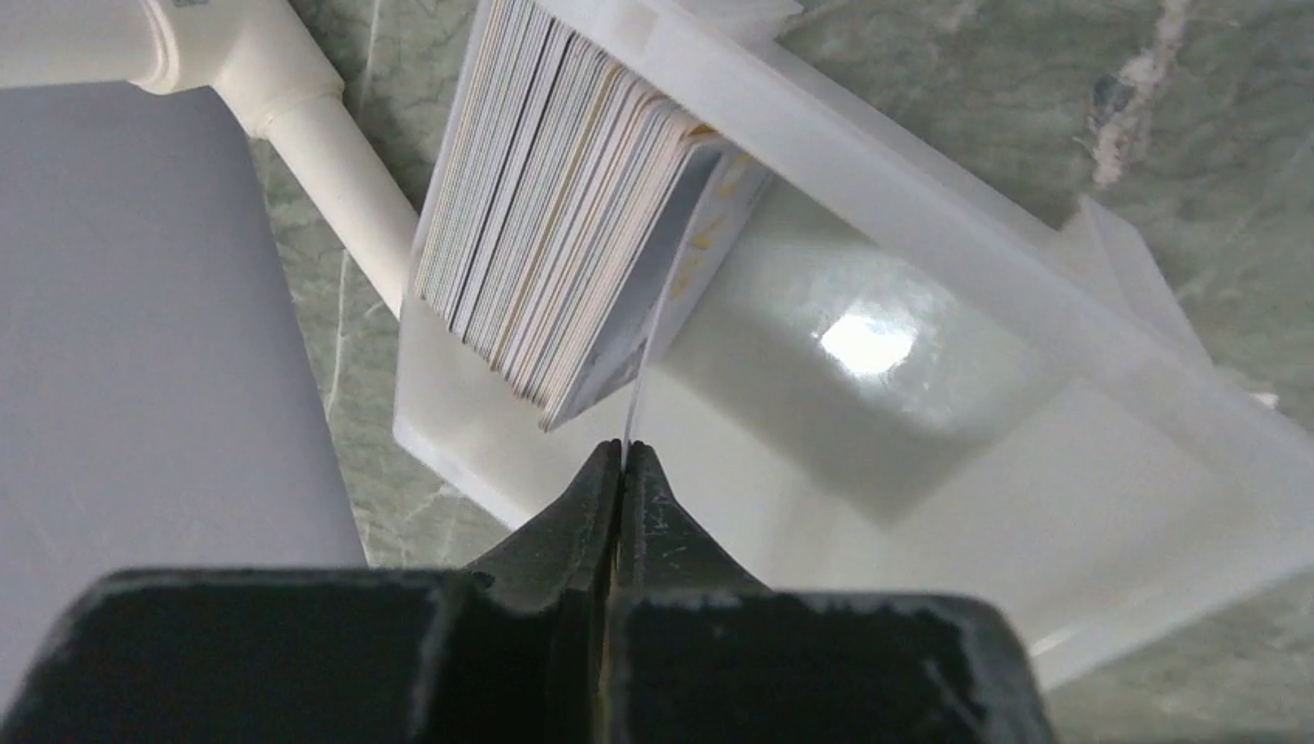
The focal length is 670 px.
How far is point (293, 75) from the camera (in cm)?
20.0
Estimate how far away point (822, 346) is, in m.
0.196
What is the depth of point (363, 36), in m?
0.208
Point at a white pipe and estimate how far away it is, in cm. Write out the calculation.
Position in the image: (316, 138)
Edge pixels: (327, 222), (391, 178)
Size in the image = sqrt((391 - 327)^2 + (222 - 178)^2) = 78 px
Physical size: about 2.4 cm
Distance = focal length * physical size / size in the image = 670 * 2.4 / 78 = 20.6 cm
